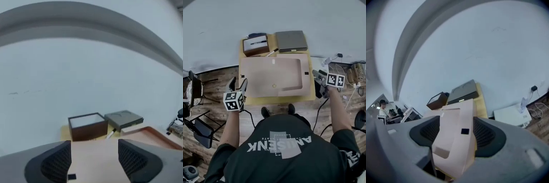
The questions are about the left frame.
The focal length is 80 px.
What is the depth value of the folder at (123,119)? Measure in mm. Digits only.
483
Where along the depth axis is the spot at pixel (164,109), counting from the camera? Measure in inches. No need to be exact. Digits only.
35
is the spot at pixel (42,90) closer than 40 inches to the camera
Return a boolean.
True
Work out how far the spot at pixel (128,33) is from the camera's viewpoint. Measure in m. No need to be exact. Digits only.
0.58
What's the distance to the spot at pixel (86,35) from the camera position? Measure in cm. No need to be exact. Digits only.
51
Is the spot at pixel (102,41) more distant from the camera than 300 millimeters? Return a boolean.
True
